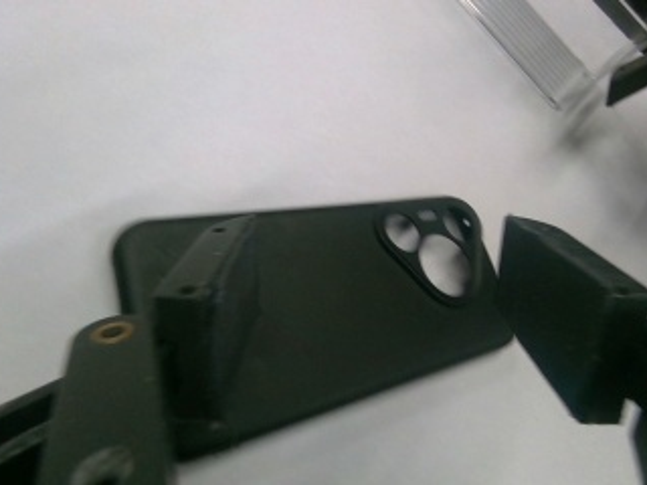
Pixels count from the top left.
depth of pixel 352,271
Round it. 17cm
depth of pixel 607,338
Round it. 7cm
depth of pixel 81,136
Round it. 16cm
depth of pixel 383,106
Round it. 24cm
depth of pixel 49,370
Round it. 13cm
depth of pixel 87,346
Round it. 7cm
